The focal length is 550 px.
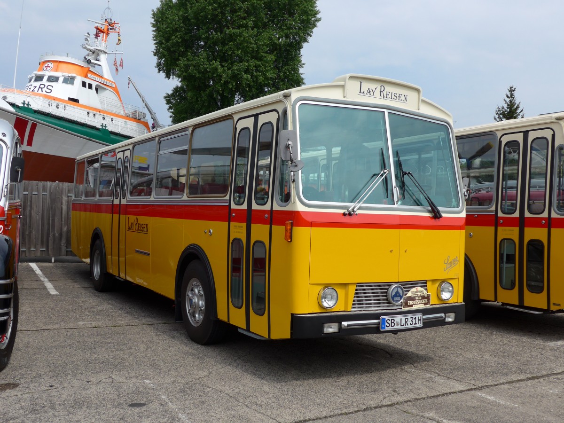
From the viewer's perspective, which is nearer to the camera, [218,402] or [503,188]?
[218,402]

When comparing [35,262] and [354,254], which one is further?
[35,262]

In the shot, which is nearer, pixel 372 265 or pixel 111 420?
pixel 111 420

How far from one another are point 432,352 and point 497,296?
1.98 meters

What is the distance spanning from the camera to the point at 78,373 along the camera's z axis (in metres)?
5.29

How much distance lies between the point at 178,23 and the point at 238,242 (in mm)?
23034

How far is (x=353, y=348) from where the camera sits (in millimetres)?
6555

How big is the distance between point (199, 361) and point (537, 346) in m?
4.23

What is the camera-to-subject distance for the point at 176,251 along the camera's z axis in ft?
23.6

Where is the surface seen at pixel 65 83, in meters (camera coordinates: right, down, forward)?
(-11.21, -6.59, 28.55)

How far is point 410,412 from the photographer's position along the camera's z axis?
174 inches

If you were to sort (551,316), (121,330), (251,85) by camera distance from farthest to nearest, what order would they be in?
1. (251,85)
2. (551,316)
3. (121,330)

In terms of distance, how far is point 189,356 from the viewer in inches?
237

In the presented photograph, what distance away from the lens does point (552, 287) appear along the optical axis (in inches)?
284

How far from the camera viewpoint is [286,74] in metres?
28.7

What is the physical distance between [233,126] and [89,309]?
436 centimetres

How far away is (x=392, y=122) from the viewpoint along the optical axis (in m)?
5.59

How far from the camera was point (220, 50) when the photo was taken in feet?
85.2

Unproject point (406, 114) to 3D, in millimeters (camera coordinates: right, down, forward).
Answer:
(1291, -1003, 5738)

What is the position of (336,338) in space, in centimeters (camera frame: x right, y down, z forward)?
(70, 163, 709)

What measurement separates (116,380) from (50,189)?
1183cm

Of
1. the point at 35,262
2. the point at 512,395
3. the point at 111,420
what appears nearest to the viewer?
the point at 111,420

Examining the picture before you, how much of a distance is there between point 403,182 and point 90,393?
3491 mm
